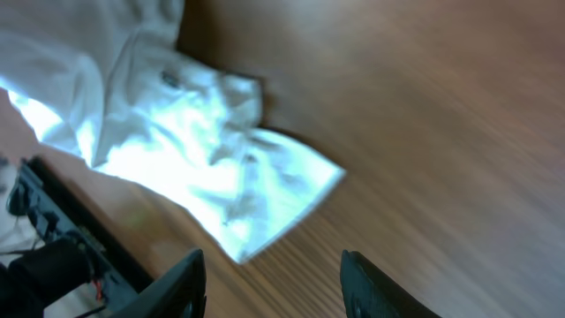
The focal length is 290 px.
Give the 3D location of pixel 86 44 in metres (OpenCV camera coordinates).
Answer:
(-0.148, -0.087, 0.218)

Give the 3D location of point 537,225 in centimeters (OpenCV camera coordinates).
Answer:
(16.8, 4.4, 18.5)

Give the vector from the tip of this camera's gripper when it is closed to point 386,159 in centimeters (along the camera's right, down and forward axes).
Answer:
(7.9, -3.4, 11.6)

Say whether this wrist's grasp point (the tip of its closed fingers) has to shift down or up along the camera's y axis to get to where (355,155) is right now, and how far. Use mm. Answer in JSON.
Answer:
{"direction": "up", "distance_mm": 37}

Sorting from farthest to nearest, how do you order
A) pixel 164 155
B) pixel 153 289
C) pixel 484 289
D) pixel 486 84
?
1. pixel 164 155
2. pixel 484 289
3. pixel 486 84
4. pixel 153 289

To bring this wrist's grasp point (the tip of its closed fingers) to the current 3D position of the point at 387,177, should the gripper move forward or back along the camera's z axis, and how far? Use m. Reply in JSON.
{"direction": "forward", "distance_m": 0.119}

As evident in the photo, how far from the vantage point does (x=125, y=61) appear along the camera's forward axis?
9.87 inches

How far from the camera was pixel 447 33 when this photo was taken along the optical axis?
0.178 m

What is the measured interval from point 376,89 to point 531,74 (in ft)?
0.287

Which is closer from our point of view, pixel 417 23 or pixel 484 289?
pixel 417 23

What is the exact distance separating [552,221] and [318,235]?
0.158 meters

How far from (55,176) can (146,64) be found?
245mm

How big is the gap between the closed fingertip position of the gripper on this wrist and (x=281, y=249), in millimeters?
180

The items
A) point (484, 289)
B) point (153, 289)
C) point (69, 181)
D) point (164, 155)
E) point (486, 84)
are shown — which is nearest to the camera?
point (153, 289)

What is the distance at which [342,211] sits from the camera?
9.24 inches

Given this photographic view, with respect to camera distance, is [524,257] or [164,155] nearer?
[524,257]

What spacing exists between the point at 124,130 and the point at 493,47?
0.298 metres

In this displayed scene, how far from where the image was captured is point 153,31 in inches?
10.23

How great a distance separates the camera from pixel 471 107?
183mm

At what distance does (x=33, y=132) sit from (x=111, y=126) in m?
0.195

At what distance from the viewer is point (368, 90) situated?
20.4cm

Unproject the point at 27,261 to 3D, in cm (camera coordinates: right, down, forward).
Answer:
(-26.5, 10.9, 29.8)

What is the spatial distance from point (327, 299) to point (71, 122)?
27.1 cm

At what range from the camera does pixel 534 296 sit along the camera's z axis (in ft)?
0.644

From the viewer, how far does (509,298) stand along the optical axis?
0.664 feet

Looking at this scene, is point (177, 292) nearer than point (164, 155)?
Yes

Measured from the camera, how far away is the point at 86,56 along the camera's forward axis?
0.711ft
